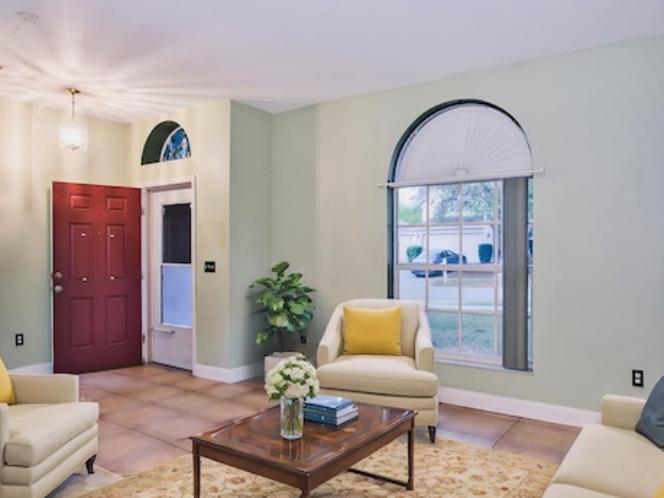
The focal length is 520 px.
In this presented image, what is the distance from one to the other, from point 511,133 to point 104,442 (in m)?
3.83

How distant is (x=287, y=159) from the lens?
220 inches

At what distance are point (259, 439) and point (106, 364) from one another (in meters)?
4.01

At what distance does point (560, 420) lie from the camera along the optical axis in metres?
3.86

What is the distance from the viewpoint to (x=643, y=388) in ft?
11.7

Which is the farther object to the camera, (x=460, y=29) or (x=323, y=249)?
(x=323, y=249)

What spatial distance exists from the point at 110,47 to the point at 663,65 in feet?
13.0

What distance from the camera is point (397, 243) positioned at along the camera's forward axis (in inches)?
192

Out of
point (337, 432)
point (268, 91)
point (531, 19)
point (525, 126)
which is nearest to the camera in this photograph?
point (337, 432)

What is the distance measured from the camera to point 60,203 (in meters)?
5.58

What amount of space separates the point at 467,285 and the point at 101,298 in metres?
3.99

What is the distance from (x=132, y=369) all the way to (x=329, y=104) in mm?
3613

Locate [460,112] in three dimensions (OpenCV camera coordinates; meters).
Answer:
(1.13, -1.20, 4.47)

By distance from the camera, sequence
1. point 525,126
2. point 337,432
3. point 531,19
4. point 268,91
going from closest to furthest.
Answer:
point 337,432, point 531,19, point 525,126, point 268,91

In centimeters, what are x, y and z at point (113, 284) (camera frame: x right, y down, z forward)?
(-244, 40, 592)

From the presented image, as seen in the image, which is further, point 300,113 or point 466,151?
point 300,113

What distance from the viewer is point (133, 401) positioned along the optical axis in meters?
4.60

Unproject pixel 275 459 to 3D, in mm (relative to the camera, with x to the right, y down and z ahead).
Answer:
(-237, 896, 2215)

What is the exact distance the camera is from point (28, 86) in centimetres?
480

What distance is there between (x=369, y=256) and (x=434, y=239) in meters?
0.66

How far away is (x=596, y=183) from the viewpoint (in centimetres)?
374

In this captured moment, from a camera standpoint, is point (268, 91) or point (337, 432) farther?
point (268, 91)

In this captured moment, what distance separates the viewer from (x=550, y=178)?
3.94m
